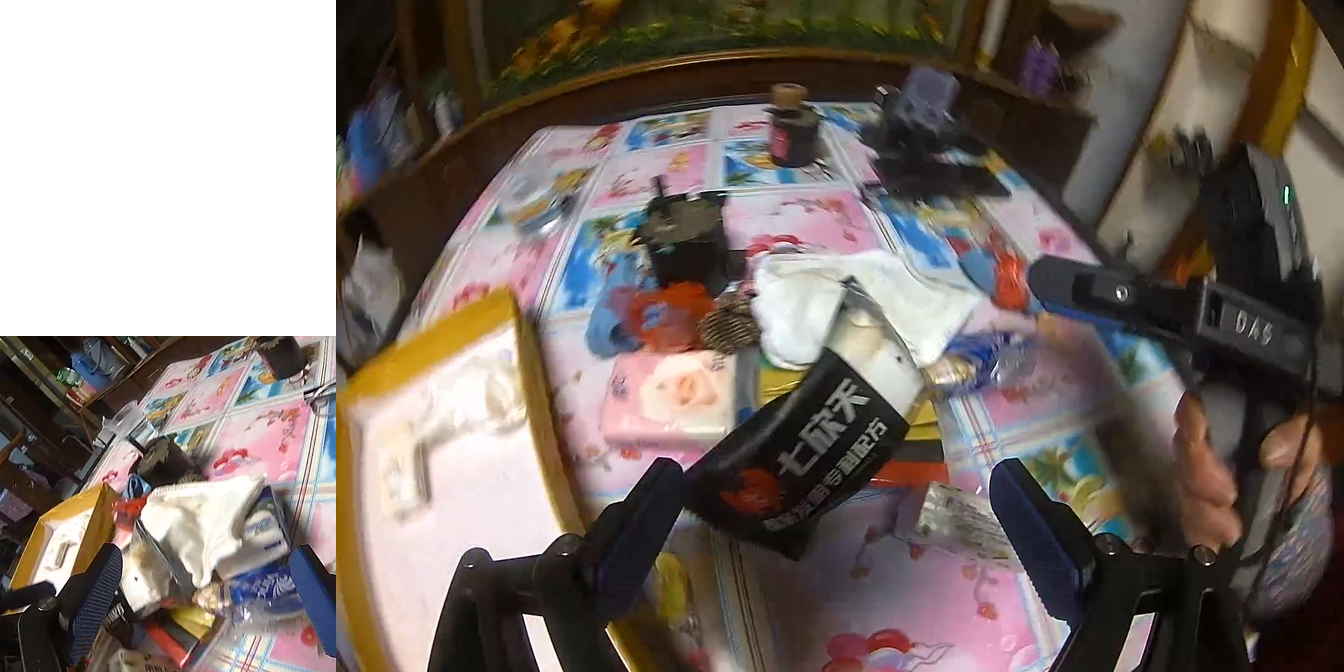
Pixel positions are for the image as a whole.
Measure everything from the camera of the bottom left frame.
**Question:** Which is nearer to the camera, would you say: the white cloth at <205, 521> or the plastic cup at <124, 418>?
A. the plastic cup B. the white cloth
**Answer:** B

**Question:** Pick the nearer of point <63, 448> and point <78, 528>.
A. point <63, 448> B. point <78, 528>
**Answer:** B

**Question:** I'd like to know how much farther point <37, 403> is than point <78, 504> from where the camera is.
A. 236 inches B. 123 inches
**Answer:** B

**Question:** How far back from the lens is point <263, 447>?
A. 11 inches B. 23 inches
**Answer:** A

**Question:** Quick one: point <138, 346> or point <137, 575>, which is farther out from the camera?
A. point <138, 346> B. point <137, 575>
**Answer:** A

